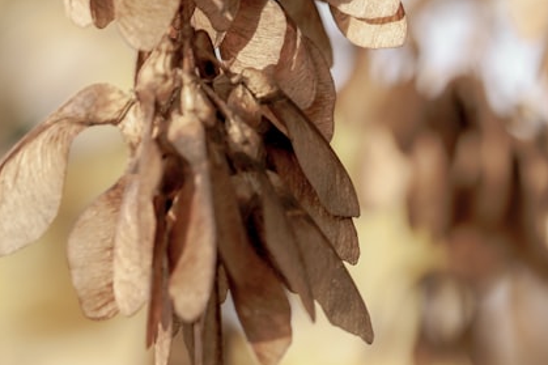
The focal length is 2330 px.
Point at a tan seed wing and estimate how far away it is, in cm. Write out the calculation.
Position in the image: (191, 223)
Edges: (191, 113), (191, 321)
Apparent size = 321 - 113 = 208 px
True size ~ 3.0 cm
Depth = focal length * true size / apparent size = 2330 * 3.0 / 208 = 33.6 cm
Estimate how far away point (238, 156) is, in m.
0.350
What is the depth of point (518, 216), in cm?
65.9
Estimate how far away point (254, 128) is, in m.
0.352
